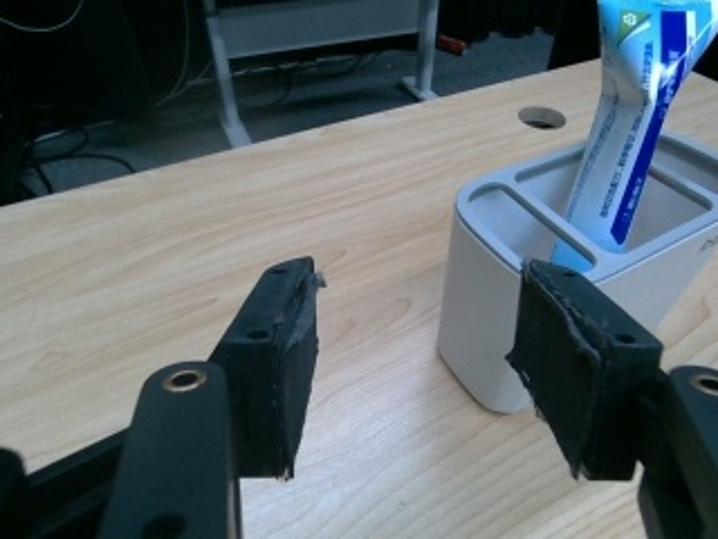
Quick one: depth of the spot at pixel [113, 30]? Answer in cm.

126.1 cm

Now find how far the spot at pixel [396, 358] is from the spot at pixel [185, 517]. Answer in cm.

25.6 cm

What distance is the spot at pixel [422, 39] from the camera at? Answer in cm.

173.3 cm

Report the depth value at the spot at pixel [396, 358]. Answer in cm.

29.9 cm

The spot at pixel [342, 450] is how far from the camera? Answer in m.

0.259 m

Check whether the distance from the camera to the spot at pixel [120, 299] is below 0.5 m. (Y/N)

Y

